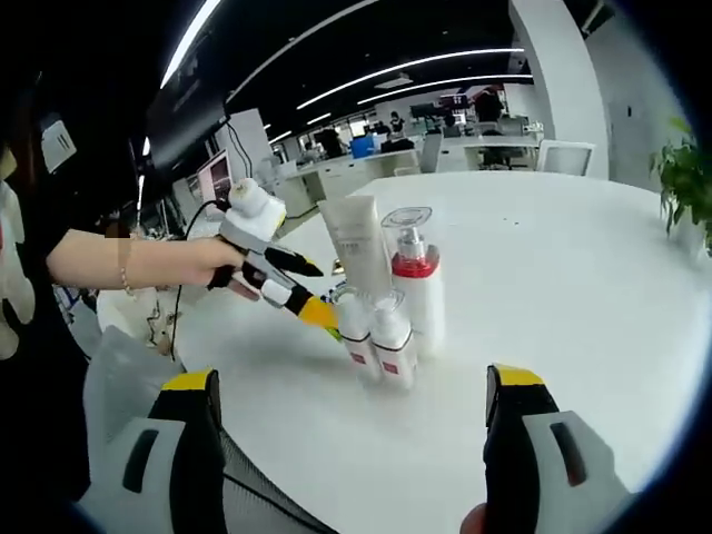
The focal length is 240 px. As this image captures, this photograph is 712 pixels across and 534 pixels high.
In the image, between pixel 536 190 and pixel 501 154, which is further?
pixel 501 154

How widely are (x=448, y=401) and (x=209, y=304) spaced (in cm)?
58.5

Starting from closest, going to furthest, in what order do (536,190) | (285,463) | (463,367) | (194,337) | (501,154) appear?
(285,463) < (463,367) < (194,337) < (536,190) < (501,154)

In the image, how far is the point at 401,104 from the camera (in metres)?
4.35

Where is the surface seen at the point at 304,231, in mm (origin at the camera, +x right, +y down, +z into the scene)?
(-166, -122, 788)

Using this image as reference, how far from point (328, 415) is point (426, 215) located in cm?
22.2

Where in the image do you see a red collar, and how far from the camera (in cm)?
(416,267), 18.7 cm

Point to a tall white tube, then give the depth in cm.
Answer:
(358, 245), 21.3 cm

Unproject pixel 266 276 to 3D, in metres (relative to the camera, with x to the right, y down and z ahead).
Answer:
(-0.096, 0.010, 0.251)

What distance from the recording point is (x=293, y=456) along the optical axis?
0.18 metres

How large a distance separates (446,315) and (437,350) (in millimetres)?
69

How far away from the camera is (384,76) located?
12.954 feet

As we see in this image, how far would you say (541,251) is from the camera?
0.33 meters

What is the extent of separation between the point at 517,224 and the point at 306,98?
537.6cm

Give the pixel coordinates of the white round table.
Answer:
[555,312]

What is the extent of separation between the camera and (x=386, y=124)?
180.33 inches

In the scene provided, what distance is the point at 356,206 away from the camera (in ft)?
0.65

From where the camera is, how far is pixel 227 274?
0.28 m

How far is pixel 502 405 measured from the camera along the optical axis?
0.207 ft

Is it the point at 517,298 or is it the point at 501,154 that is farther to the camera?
the point at 501,154
